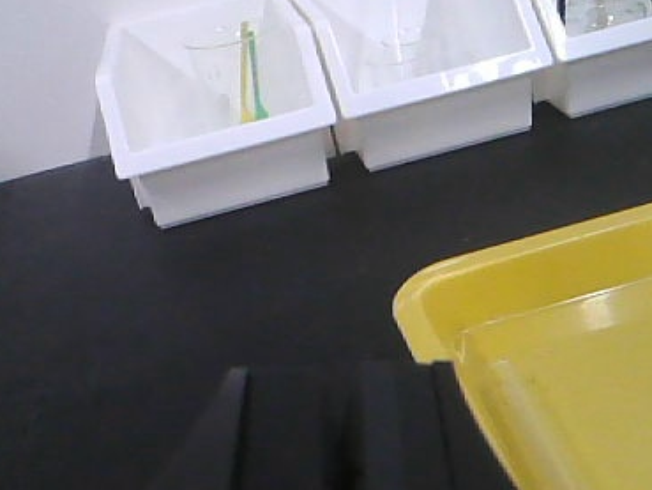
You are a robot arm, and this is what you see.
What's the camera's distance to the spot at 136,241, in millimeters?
615 mm.
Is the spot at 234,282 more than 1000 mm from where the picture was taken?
No.
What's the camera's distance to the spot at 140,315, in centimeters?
52.1 cm.
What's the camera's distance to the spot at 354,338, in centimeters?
45.1 cm.
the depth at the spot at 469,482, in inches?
3.5 in.
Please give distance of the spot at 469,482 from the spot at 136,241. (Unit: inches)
21.5 in.
